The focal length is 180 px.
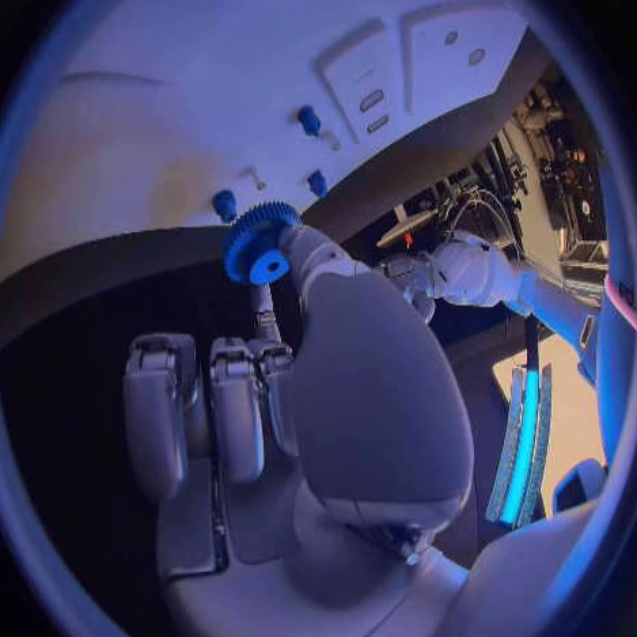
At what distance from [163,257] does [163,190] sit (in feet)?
0.361

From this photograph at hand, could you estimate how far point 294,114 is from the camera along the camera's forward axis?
11.0cm

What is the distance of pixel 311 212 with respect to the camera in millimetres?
318

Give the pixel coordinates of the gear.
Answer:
(260,243)

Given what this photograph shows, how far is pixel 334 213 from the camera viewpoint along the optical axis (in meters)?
0.384

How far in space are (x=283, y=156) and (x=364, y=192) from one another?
247 mm

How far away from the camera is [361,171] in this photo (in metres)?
0.256

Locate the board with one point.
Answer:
(194, 105)

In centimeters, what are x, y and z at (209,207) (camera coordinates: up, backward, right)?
(9.0, -15.3, -10.8)

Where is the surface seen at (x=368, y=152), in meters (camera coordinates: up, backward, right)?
(0.180, -0.208, 0.070)

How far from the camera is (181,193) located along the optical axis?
0.373 ft

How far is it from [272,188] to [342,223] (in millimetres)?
328

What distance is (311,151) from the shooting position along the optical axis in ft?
0.535

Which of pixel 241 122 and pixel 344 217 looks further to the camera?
pixel 344 217

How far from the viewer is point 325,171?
212 mm

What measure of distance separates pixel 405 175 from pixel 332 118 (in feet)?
1.001

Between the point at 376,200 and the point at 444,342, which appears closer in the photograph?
the point at 376,200

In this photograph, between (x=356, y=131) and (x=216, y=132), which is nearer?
(x=216, y=132)

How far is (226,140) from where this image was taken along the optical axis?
0.100 m
